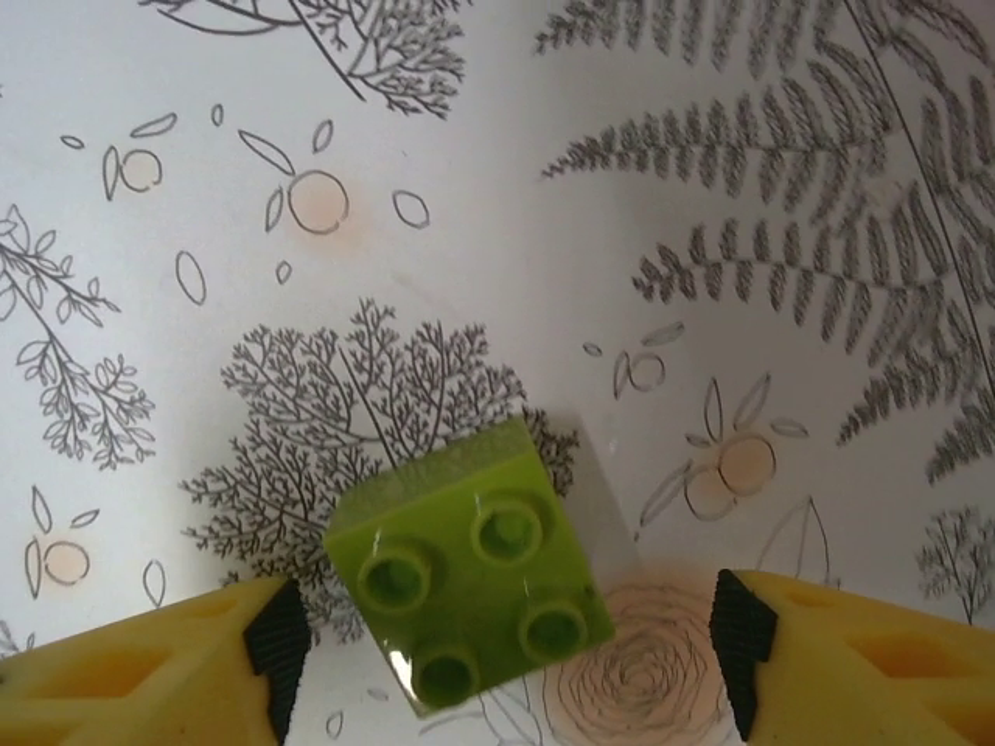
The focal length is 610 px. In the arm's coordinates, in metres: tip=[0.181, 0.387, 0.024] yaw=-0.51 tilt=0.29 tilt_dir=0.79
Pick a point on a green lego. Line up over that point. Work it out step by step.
Green lego: pixel (473, 583)
Where the gripper would land: (509, 603)
Gap right in the picture ≈ -0.006 m
Gap up in the picture ≈ 0.008 m
Picture right, in the arm's axes = (cos(yaw), sin(yaw)) = (cos(-0.51), sin(-0.51)) = (0.873, -0.488)
Picture up, in the arm's axes = (-sin(yaw), cos(yaw)) = (0.488, 0.873)
Move = gap right × picture right + gap up × picture up = -0.006 × (0.873, -0.488) + 0.008 × (0.488, 0.873) = (-0.001, 0.010) m
Goal = tip + move = (0.181, 0.387) + (-0.001, 0.010) = (0.180, 0.397) m
Length of the move = √((-0.001)² + 0.010²) = 0.010 m
Lined up before the move (within 0.02 m)? 0.010 < 0.02, so yes
